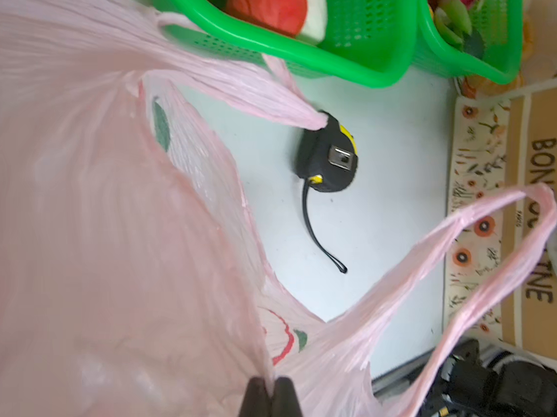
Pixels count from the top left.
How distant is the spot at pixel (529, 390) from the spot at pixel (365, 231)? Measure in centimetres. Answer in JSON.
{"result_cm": 27.6}
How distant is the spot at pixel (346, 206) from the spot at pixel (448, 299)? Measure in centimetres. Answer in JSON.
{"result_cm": 27.2}
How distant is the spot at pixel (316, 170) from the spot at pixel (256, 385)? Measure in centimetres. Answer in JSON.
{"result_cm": 27.3}
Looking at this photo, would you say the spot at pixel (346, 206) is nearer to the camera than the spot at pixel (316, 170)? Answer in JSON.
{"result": false}
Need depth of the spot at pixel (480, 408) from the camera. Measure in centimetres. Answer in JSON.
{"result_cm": 46.7}
